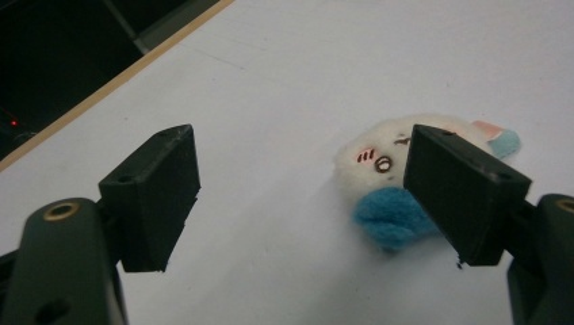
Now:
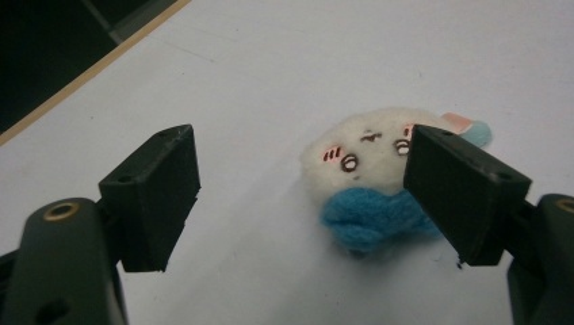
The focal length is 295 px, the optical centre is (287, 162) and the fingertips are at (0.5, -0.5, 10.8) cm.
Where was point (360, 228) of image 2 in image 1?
[393, 226]
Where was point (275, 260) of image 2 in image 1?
[307, 256]
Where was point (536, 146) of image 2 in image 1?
[566, 155]
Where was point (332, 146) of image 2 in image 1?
[366, 149]
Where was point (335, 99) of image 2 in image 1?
[364, 106]
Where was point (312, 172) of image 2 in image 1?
[345, 172]
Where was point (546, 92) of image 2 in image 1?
out of view
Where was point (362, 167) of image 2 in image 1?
[396, 168]
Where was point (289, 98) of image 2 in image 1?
[318, 104]
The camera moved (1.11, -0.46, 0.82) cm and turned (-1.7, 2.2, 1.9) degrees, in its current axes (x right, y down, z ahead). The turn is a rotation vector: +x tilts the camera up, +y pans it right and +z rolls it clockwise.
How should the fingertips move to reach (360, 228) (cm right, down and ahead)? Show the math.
Same point in image 1: (393, 226)
Lens distortion: small
Without the rotation = (393, 226) rotated by (1.7, -2.2, -1.9) degrees = (382, 213)
Shift in x = 382 - 360 = 22 px
Pixels from centre = 382 - 287 = 95 px
Depth = (focal length * move right - pixels from centre * move ahead) / shift = (295 * 1.11 - 95 * 0.82) / 22 = (327.45 - 77.9) / 22 = 249.55 / 22 = 11.3 cm
Right of the camera = (x - centre x) * depth / focal length = (360 - 287) * 11.3 / 295 = 2.8 cm
Down from the camera = (y - centre y) * depth / focal length = (228 - 162) * 11.3 / 295 = 2.5 cm
Offset = (right, down, depth) - fingertips = (2.8, 2.5, 11.3) - (0.5, -0.5, 10.8) = (2.3, 3.0, 0.5) cm
Between the fingers? no
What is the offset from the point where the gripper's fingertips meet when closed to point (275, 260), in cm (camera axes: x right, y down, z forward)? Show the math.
Same point in image 1: (307, 256)
Lens distortion: small
Without the rotation = (307, 256) rotated by (1.7, -2.2, -1.9) degrees = (298, 246)
Shift in x = 298 - 275 = 23 px
Pixels from centre = 298 - 287 = 11 px
Depth = (focal length * move right - pixels from centre * move ahead) / shift = (295 * 1.11 - 11 * 0.82) / 23 = (327.45 - 9.02) / 23 = 318.43 / 23 = 13.8 cm
Right of the camera = (x - centre x) * depth / focal length = (275 - 287) * 13.8 / 295 = -0.6 cm
Down from the camera = (y - centre y) * depth / focal length = (260 - 162) * 13.8 / 295 = 4.6 cm
Offset = (right, down, depth) - fingertips = (-0.6, 4.6, 13.8) - (0.5, -0.5, 10.8) = (-1.1, 5.1, 3.0) cm
Between the fingers? no
